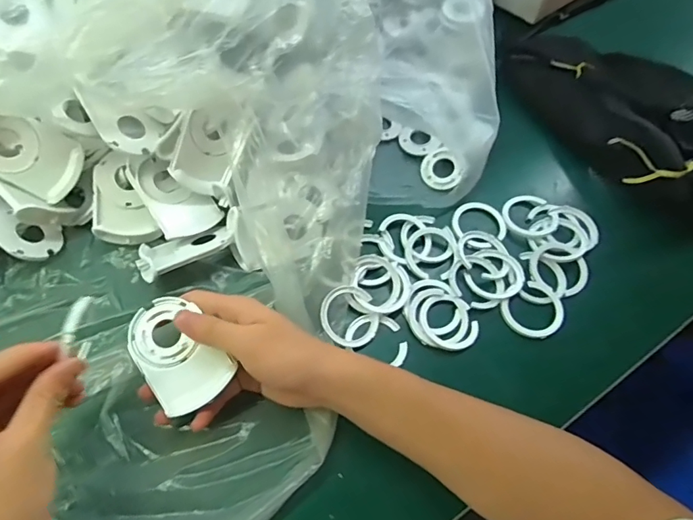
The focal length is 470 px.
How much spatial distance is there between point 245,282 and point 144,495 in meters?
0.18

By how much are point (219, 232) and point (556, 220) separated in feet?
1.05

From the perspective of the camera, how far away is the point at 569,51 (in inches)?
22.60

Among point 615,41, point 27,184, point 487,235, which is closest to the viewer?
point 27,184

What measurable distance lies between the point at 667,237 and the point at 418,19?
1.198 feet

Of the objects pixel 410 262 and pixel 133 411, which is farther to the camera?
pixel 410 262

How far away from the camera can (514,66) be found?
546 millimetres

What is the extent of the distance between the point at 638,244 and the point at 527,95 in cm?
21.5

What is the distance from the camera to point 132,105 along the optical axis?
33.2 cm

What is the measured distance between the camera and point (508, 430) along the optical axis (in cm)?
32.7

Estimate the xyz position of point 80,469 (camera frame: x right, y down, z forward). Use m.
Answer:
(-0.193, 0.152, 0.327)

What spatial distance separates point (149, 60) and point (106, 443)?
0.933 ft

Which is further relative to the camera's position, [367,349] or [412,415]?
[367,349]

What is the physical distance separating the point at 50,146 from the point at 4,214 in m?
0.07

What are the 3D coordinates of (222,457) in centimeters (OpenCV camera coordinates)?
(-9.1, 14.5, 34.0)

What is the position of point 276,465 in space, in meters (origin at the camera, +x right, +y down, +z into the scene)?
(-0.051, 0.148, 0.337)

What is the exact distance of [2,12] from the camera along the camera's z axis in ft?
1.26

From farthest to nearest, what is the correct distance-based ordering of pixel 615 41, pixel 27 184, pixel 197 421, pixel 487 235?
pixel 615 41
pixel 487 235
pixel 27 184
pixel 197 421

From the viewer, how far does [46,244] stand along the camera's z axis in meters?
0.40

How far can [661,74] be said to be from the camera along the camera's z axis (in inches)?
22.86

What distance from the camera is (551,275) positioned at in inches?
17.76

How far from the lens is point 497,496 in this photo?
1.055 ft
